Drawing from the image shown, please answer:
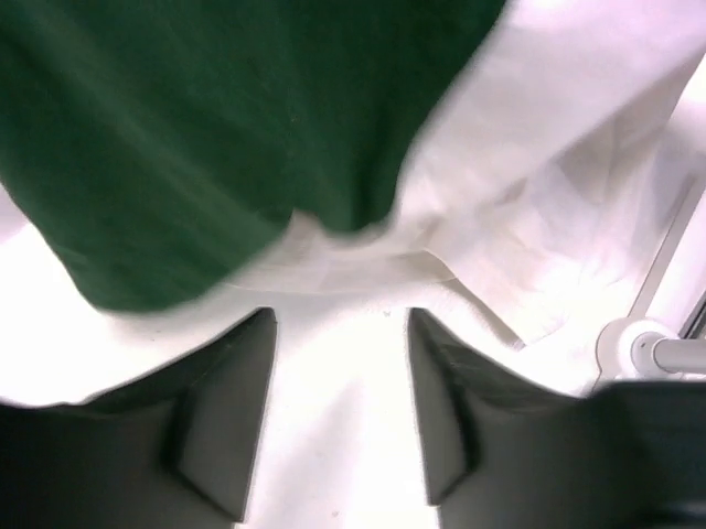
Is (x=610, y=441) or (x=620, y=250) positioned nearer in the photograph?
(x=610, y=441)

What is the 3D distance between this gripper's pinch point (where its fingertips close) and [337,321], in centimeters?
19.4

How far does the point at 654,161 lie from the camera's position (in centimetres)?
38.5

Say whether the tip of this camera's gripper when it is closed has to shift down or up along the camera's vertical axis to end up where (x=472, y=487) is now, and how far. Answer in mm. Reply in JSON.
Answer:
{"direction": "down", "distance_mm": 19}

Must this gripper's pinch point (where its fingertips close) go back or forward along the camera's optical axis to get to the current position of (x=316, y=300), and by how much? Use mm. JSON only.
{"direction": "forward", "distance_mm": 196}

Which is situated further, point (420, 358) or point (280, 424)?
point (280, 424)

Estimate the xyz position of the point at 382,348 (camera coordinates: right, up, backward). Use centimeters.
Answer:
(1.9, -6.2, -32.6)

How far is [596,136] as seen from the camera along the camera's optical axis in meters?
0.385

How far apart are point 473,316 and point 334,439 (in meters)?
0.146

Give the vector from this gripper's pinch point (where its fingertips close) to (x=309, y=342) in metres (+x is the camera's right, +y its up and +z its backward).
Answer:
(-0.032, -0.043, -0.189)

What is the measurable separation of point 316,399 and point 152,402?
0.261 metres

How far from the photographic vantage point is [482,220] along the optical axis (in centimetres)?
35.9

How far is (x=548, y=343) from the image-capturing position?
0.353 m

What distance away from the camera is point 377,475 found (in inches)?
11.88

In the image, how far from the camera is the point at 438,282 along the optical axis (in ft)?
1.136

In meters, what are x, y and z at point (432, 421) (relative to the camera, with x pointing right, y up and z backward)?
(0.018, -0.037, -0.102)

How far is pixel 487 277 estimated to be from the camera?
354mm

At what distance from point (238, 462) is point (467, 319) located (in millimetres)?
273

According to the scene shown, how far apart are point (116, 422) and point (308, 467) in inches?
11.10

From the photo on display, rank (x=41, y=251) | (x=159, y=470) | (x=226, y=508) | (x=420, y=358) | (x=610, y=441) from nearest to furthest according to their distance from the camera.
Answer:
(x=610, y=441), (x=159, y=470), (x=226, y=508), (x=420, y=358), (x=41, y=251)

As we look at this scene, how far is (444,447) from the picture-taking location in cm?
8.8

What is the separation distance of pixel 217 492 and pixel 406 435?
9.67 inches

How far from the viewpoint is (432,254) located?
34.9cm

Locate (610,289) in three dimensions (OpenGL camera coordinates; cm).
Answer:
(21.8, -1.9, -36.5)

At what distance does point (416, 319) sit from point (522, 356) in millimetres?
256

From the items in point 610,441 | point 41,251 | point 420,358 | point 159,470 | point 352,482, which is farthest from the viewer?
point 41,251

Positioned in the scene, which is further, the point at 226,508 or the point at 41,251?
the point at 41,251
